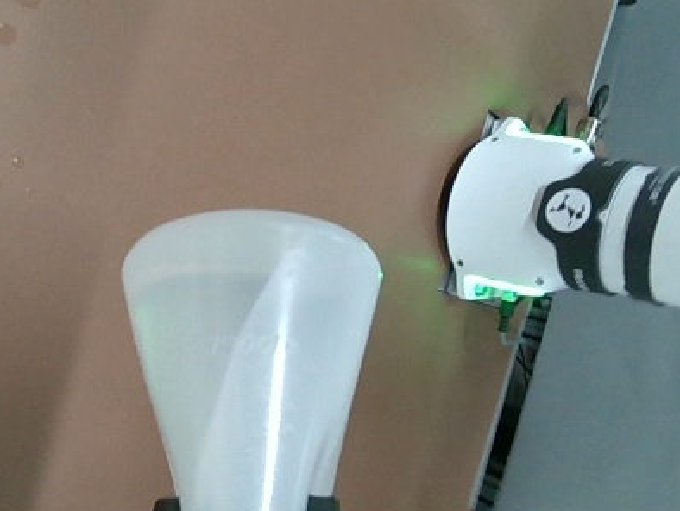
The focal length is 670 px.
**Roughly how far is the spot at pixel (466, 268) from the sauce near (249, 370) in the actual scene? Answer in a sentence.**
The vector from the spot at pixel (466, 268) to the sauce near (249, 370) has a length of 0.519 metres.

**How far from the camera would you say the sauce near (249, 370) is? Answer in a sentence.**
From where the picture was taken, the sauce near (249, 370) is about 0.152 metres away.

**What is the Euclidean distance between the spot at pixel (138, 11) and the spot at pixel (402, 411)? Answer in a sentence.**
The estimated distance from the spot at pixel (402, 411) to the spot at pixel (138, 11) is 0.446 metres.

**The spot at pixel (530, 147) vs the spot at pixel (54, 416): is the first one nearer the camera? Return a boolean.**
false

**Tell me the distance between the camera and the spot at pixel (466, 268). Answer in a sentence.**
The depth of the spot at pixel (466, 268) is 0.651 metres.

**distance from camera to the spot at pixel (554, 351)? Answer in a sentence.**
Relative to the camera, the spot at pixel (554, 351) sits at a depth of 1.397 metres.

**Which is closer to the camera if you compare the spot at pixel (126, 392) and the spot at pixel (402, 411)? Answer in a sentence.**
Measured from the camera, the closer of the spot at pixel (126, 392) and the spot at pixel (402, 411) is the spot at pixel (126, 392).

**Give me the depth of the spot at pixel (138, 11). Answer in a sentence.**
The spot at pixel (138, 11) appears at a camera distance of 0.381 metres.

